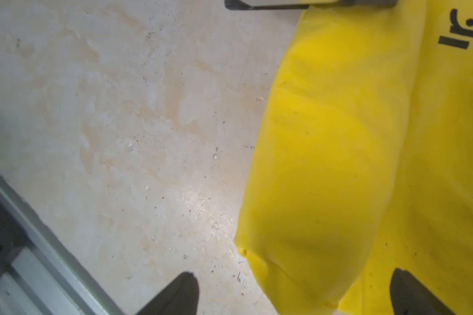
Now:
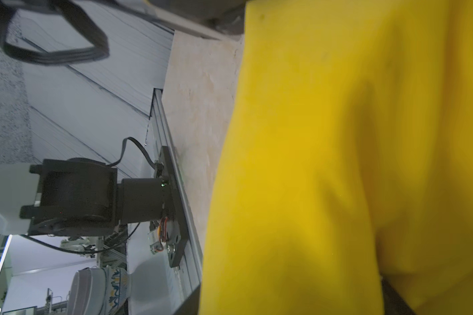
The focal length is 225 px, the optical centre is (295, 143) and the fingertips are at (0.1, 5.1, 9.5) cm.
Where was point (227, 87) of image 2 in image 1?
[133, 65]
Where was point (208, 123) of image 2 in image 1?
[83, 96]
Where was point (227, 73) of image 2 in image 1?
[133, 49]
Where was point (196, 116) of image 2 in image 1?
[44, 81]
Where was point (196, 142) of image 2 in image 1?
[48, 117]
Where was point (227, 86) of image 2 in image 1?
[132, 64]
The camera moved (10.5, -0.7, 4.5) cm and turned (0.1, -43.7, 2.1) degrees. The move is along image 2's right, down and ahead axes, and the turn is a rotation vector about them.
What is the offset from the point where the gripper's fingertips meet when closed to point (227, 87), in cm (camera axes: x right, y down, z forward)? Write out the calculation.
Match in image 1: (133, 65)
Lens distortion: small
With the camera's turn undone = (133, 65) rotated by (-0.1, 43.7, -2.1) degrees = (324, 82)
Disparity in x = 324 − 227 = 97 px
Pixels from centre = 324 − 295 = 29 px
Depth = (focal length × move right − pixels from centre × move ahead) ÷ disparity = (225 × 10.5 − 29 × 4.5) ÷ 97 = (2362.5 − 130.5) ÷ 97 = 2232 ÷ 97 = 23.0 cm
Right of the camera ≈ -6.9 cm
Down from the camera ≈ -5.3 cm
From the fingertips = (right, down, depth) − fingertips = (-6.9, -5.3, 23.0) − (0.1, 5.1, 9.5) = (-7.0, -10.4, 13.5) cm
Would closing now pinch that exact spot? no
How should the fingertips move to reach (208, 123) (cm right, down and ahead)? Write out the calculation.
Match in image 1: (83, 96)
Lens distortion: small
With the camera's turn undone = (83, 96) rotated by (-0.1, 43.7, -2.1) degrees = (296, 112)
Disparity in x = 296 − 208 = 88 px
Pixels from centre = 296 − 295 = 1 px
Depth = (focal length × move right − pixels from centre × move ahead) ÷ disparity = (225 × 10.5 − 1 × 4.5) ÷ 88 = (2362.5 − 4.5) ÷ 88 = 2358 ÷ 88 = 26.8 cm
Right of the camera ≈ -10.4 cm
Down from the camera ≈ -2.2 cm
From the fingertips = (right, down, depth) − fingertips = (-10.4, -2.2, 26.8) − (0.1, 5.1, 9.5) = (-10.5, -7.3, 17.3) cm
Would closing now pinch that exact spot? no
